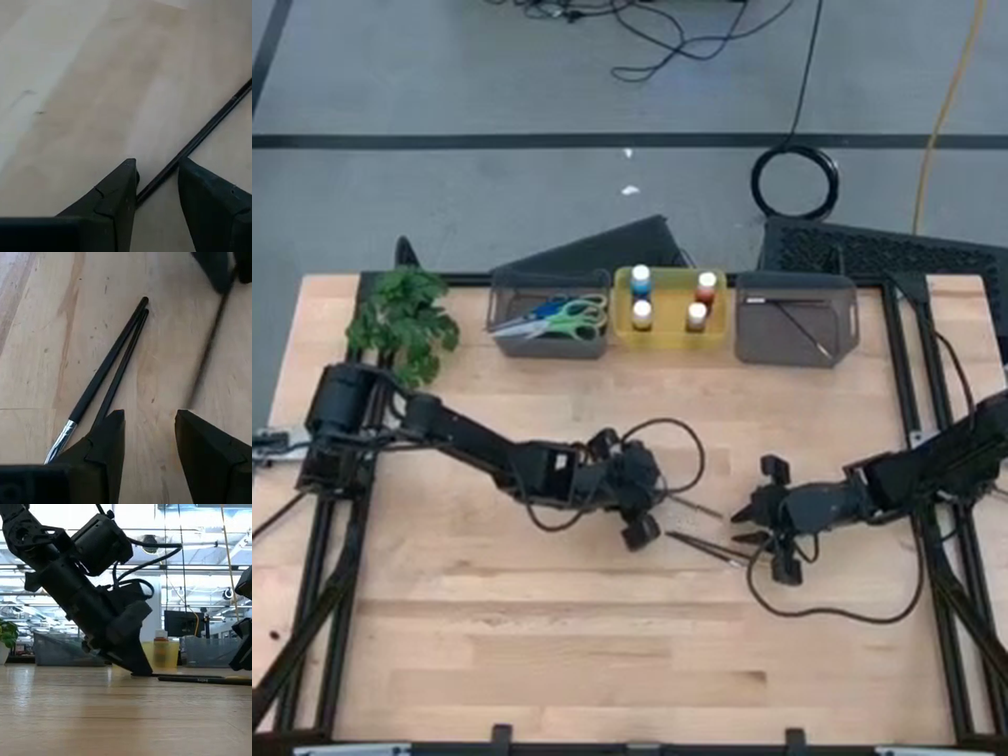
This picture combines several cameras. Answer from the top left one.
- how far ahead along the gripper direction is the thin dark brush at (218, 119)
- Approximately 0.6 in.
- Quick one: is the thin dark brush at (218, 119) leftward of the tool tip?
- no
